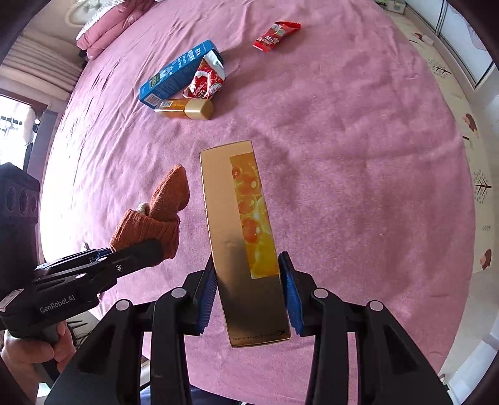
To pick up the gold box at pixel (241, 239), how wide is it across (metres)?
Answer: 0.034 m
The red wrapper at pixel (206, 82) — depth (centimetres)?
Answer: 25.4 cm
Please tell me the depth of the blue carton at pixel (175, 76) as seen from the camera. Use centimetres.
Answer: 27.0 cm
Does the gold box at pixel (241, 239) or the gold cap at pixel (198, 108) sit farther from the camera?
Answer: the gold cap
